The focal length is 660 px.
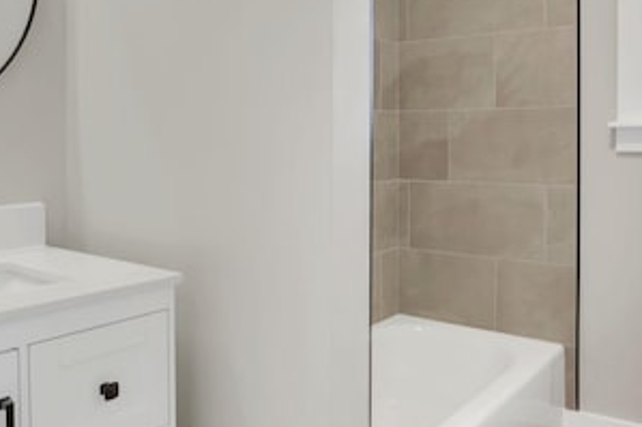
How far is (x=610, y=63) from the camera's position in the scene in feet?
8.37

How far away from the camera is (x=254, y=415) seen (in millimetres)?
1473

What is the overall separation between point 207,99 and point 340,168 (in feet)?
1.23

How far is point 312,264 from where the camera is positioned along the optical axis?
1.34 meters

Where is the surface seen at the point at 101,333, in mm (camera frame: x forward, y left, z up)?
(1254, 408, -218)

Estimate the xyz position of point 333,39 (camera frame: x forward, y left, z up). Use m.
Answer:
(1.24, -0.02, 0.33)

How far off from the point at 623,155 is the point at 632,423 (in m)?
1.02

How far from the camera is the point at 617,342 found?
2686mm

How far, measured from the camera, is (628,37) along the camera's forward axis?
2.49 m

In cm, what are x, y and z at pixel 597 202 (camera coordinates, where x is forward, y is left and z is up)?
(265, -108, 5)

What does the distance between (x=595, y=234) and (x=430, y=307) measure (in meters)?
0.81

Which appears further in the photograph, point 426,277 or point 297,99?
point 426,277

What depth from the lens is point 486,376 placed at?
278 cm

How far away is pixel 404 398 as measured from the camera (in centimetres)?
284

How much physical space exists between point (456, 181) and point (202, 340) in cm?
170

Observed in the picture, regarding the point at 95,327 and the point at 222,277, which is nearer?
the point at 95,327

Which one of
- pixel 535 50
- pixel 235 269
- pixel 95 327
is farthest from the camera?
pixel 535 50

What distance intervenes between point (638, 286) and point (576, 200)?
1.26 feet

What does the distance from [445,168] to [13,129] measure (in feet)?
6.14

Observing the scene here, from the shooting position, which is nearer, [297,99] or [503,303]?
[297,99]

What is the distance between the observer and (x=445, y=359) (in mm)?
2904

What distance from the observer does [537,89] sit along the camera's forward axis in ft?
8.85

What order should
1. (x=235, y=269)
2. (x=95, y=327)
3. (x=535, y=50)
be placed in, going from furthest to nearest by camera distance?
(x=535, y=50) → (x=235, y=269) → (x=95, y=327)
